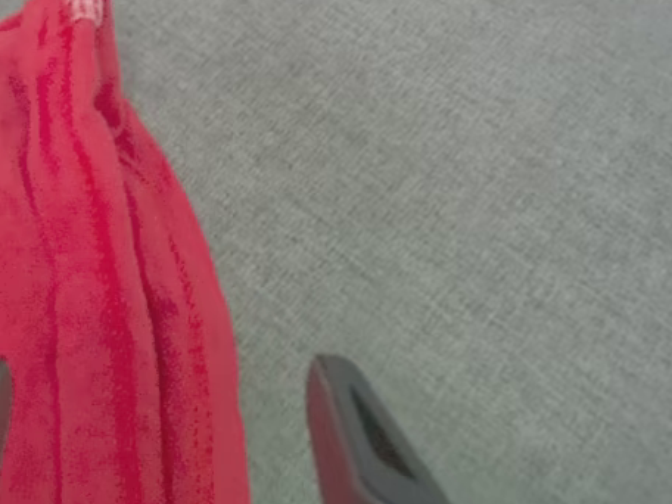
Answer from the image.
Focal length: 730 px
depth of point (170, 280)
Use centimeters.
15.4 centimeters.

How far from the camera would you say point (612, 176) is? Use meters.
0.211 meters.

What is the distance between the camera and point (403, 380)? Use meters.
0.172 meters.

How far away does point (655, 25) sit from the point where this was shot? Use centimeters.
24.4 centimeters.

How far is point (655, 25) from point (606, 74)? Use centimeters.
3.0 centimeters.

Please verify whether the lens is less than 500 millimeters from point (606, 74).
Yes.

